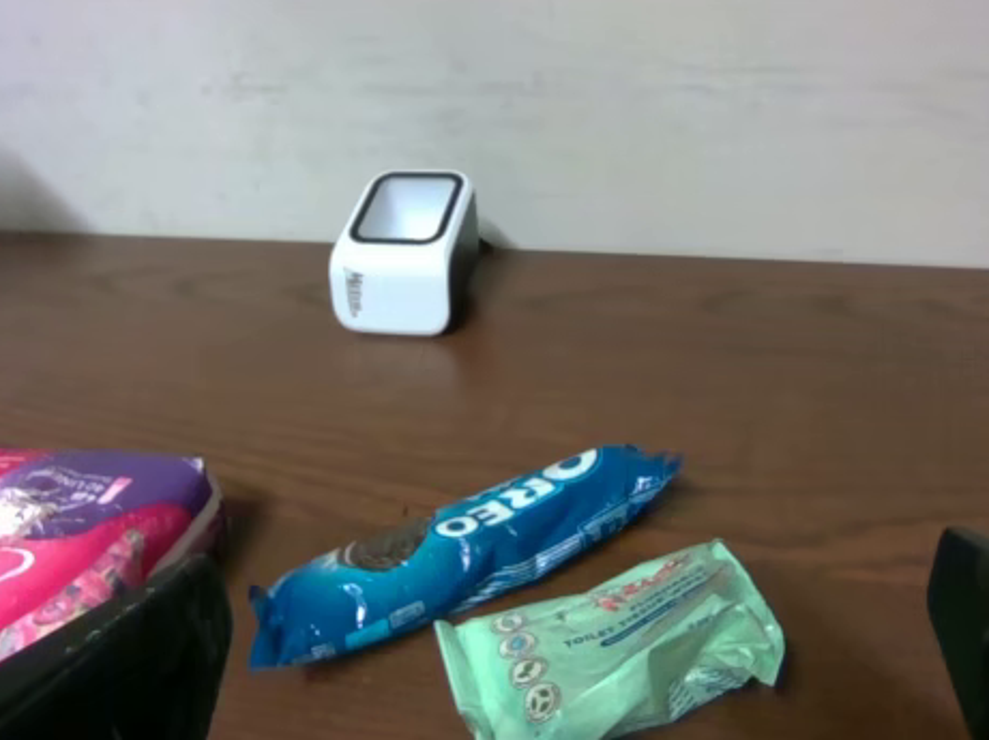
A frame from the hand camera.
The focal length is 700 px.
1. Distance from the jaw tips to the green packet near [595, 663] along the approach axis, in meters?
0.098 m.
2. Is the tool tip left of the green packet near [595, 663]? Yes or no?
Yes.
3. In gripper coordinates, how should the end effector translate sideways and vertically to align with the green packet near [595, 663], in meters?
0.011 m right and 0.123 m down.
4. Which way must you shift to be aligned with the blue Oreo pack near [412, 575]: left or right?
Left.
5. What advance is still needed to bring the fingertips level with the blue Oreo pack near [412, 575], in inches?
5.5 in.
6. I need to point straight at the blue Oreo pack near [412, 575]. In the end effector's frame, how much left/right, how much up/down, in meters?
0.060 m left and 0.123 m down.
